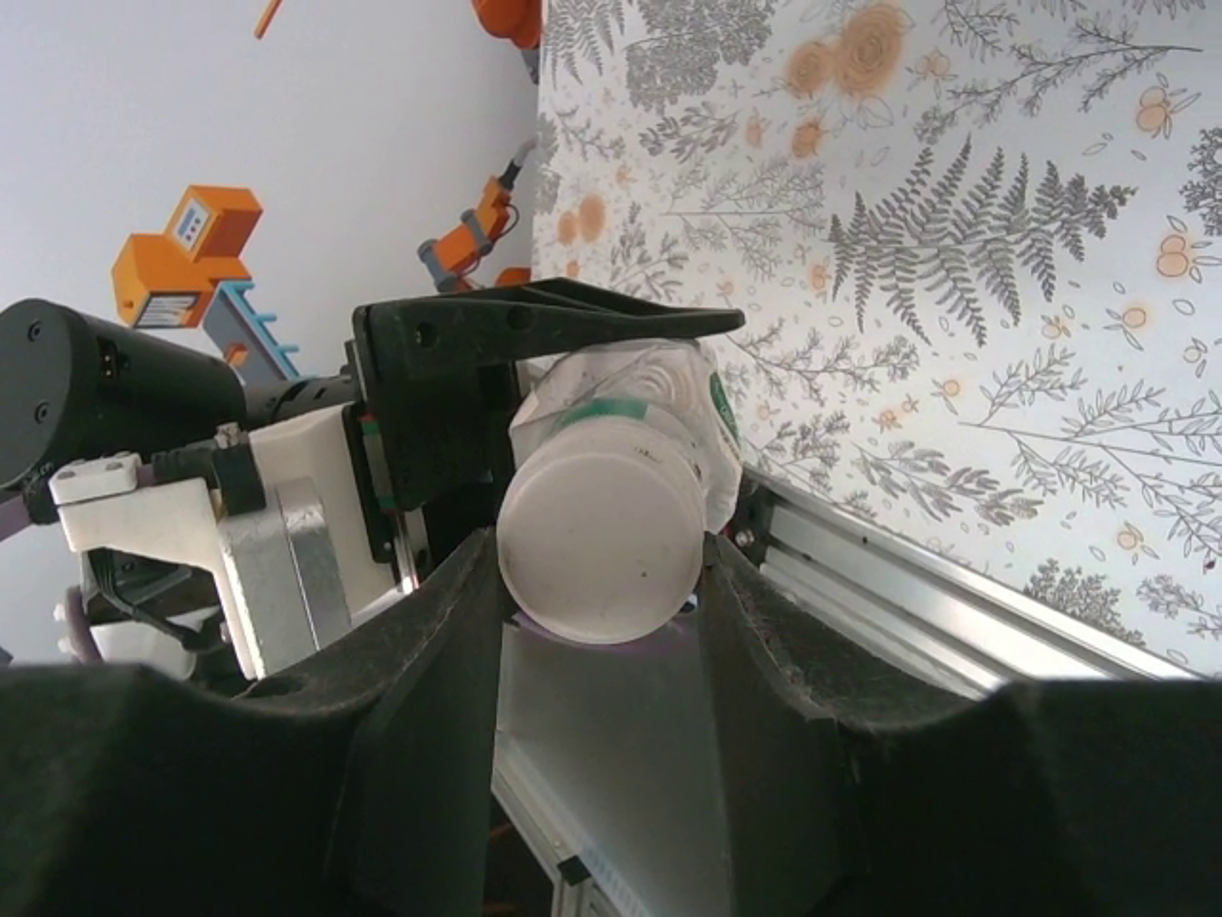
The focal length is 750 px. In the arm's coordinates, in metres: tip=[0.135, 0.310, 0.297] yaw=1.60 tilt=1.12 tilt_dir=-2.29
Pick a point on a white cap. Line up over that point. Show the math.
White cap: at (596, 545)
Spot straight below the gripper: (1198, 426)
Offset right in the image ≈ 0.011 m (as if seen from straight overhead; perspective puts the point's pixel left of the landing spot)
Offset up in the image ≈ 0.006 m (as if seen from straight overhead; perspective puts the point's pixel below the landing spot)
Image right, in the arm's axes = (cos(yaw), sin(yaw)) = (cos(1.60), sin(1.60)) = (-0.029, 1.000)
Image up, in the arm's axes = (-sin(yaw), cos(yaw)) = (-1.000, -0.029)
Move = offset right × image right + offset up × image up = 0.011 × (-0.029, 1.000) + 0.006 × (-1.000, -0.029) = (-0.006, 0.011) m
Goal = tip + move = (0.135, 0.310) + (-0.006, 0.011) = (0.129, 0.321) m
Distance to move = √((-0.006)² + 0.011²) = 0.013 m
Lined up to begin with (within 0.02 m)? 0.013 < 0.02, so yes
